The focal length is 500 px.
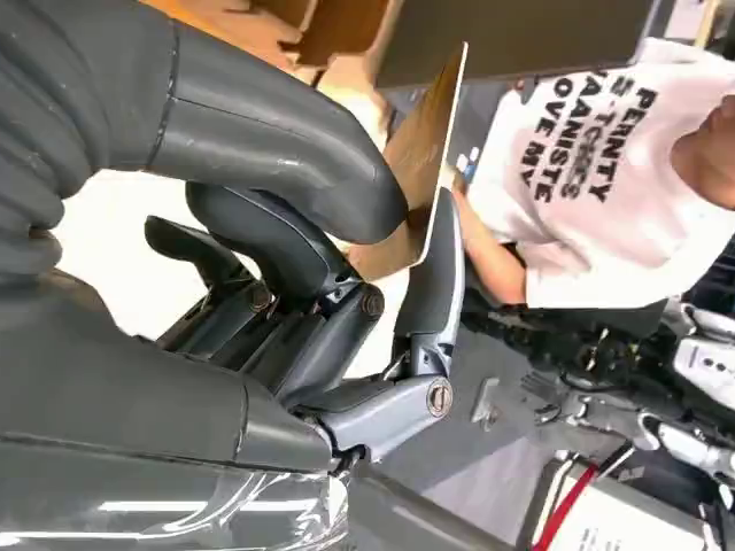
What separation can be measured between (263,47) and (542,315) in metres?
1.970

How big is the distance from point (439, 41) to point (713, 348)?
1.895 metres

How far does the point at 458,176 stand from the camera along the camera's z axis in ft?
2.150

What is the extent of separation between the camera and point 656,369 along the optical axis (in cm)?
181.7

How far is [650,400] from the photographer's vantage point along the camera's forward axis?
5.861ft

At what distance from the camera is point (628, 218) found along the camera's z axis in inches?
31.63

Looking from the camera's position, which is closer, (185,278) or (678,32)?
(185,278)

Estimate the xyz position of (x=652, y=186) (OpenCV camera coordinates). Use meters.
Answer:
(0.472, -0.148, 0.784)

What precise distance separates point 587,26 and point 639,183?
596mm

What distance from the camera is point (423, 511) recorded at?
178.1 cm

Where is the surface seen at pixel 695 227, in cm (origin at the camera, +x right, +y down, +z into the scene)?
(53.0, -7.8, 75.9)

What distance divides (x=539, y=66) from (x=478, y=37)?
70mm

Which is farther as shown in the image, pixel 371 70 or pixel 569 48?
pixel 371 70

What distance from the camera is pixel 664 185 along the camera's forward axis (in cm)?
77.5

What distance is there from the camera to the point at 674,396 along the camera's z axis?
1749mm

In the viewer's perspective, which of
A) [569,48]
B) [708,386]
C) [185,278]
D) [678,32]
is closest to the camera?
[569,48]

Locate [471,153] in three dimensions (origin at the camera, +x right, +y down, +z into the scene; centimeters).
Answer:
(14.1, -16.5, 66.3)

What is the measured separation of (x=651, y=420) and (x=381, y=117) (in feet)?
5.558

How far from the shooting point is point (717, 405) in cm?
165.6

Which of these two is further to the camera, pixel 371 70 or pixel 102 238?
pixel 371 70

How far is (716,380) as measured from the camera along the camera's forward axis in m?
1.677

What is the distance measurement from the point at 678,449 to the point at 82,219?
6.356 feet

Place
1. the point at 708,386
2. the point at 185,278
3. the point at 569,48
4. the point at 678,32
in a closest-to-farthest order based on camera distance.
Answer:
the point at 569,48, the point at 185,278, the point at 708,386, the point at 678,32
